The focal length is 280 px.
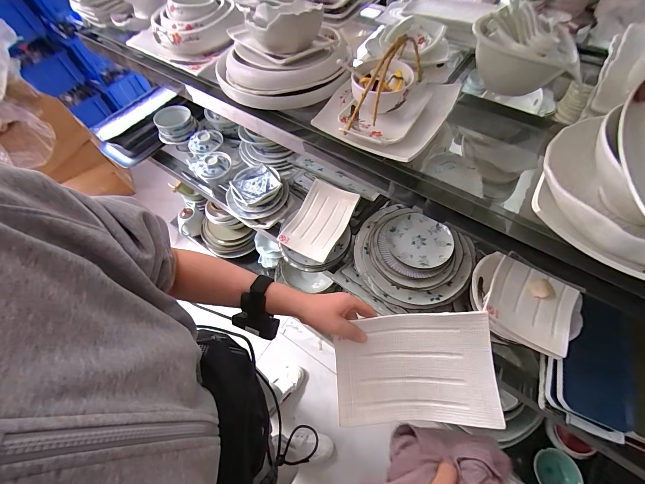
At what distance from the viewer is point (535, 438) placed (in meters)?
1.00

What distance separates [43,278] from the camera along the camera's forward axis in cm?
18.3

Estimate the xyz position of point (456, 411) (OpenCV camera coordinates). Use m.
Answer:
(0.182, 0.230, 0.386)

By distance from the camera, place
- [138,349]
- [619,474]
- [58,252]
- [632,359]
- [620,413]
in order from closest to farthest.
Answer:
[58,252]
[138,349]
[620,413]
[632,359]
[619,474]

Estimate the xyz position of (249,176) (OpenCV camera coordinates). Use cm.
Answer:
(-24.0, -21.5, 92.8)

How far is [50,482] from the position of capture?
5.70 inches

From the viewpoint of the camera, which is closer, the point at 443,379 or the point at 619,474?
the point at 443,379

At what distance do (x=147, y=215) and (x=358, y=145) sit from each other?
0.40m

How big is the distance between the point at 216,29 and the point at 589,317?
1.13m

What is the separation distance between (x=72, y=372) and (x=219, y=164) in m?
0.92

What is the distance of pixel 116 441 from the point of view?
0.17 meters

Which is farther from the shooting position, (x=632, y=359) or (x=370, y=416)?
(x=632, y=359)

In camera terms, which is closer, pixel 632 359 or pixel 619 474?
pixel 632 359

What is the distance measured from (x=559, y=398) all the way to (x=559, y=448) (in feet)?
2.28

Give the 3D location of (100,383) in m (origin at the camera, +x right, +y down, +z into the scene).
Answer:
(-0.145, 0.092, 0.185)

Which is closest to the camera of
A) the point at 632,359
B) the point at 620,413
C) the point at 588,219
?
the point at 588,219

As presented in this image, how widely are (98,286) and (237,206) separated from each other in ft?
2.37

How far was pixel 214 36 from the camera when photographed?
0.72m

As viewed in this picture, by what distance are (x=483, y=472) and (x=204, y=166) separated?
102.1 centimetres

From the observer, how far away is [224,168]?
100.1cm

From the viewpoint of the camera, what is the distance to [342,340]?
42.1 centimetres

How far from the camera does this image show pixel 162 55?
79.1 cm

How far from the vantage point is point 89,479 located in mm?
159
